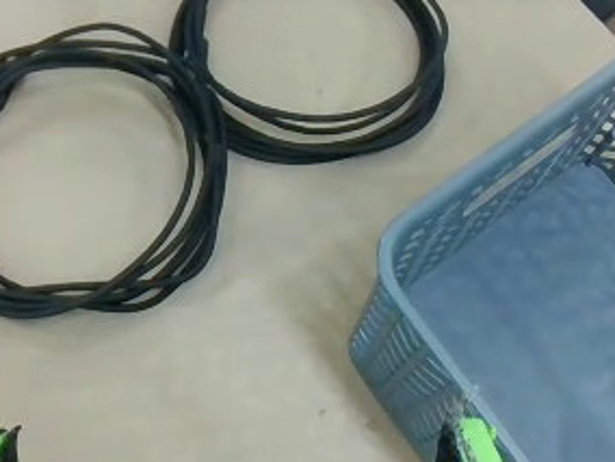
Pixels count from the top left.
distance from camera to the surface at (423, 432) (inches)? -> Its depth is about 14.0 inches.
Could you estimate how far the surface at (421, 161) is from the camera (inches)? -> Roughly 17.8 inches from the viewpoint.
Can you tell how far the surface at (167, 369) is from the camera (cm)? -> About 38.8 centimetres from the camera.
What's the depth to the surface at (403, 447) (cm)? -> The depth is 38.9 centimetres.
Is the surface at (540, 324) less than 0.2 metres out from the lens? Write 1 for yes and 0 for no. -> 0
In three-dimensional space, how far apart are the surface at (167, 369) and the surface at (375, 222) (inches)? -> Around 5.5 inches, point to point.
